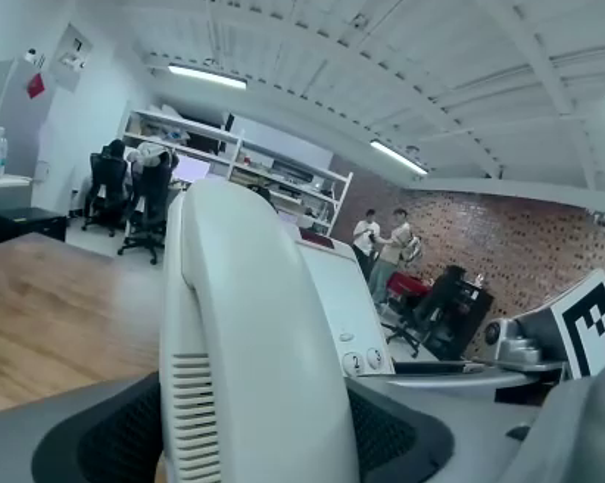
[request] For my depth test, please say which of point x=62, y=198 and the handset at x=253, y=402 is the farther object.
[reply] Point x=62, y=198
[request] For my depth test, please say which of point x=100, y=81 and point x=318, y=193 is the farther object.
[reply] Point x=318, y=193
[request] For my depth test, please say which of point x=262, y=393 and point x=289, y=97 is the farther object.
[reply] Point x=289, y=97
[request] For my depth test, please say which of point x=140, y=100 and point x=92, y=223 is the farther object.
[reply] Point x=140, y=100
